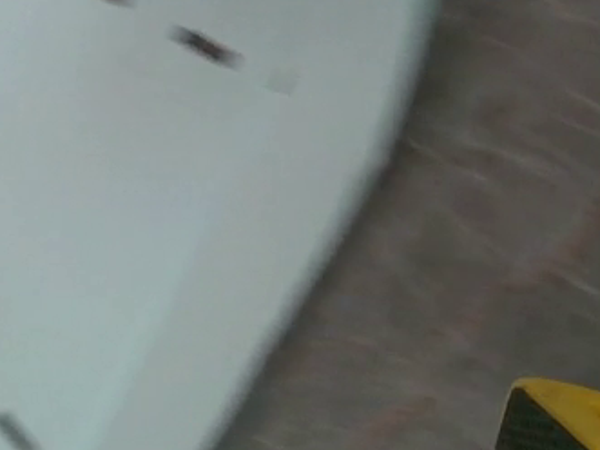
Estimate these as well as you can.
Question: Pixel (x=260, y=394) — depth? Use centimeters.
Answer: 20.6 centimeters, roughly.

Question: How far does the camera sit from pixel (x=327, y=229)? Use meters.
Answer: About 0.196 meters from the camera.

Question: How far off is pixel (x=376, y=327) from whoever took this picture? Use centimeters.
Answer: 19.2 centimeters.

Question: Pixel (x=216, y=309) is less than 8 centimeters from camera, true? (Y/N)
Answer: N.

